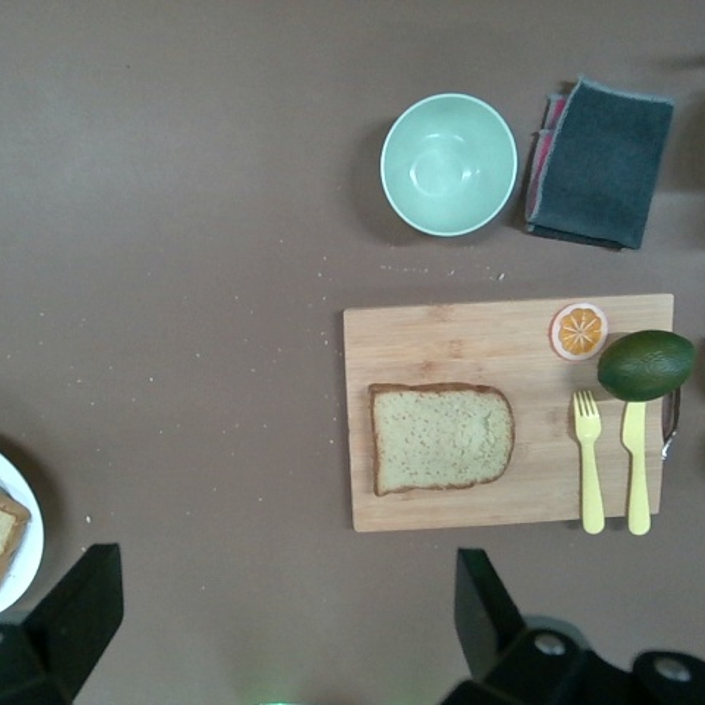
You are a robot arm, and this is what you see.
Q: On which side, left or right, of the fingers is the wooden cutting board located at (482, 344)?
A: For the wooden cutting board located at (482, 344), it's right.
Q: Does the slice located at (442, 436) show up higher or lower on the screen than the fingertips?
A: The slice located at (442, 436) is higher in the shot.
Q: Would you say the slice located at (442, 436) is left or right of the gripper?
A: My answer: right.
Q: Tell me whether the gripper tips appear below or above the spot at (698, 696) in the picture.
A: In the picture, the gripper tips are above the spot at (698, 696).
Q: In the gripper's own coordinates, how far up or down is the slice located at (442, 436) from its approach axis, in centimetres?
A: The gripper's vertical error to the slice located at (442, 436), expressed in its own frame, is 6.8 centimetres down.
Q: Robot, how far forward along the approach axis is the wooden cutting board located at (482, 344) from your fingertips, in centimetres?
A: 40.4 centimetres from the fingertips.
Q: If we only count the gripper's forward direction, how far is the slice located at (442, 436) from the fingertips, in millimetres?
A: 394 millimetres in the pointing direction.
